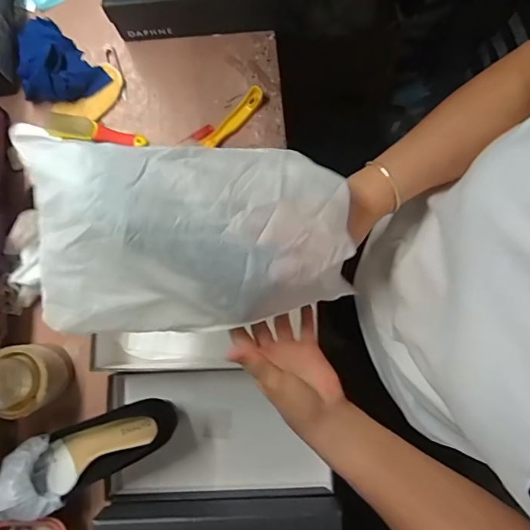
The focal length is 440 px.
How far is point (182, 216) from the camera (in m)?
0.362
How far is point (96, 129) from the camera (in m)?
0.674
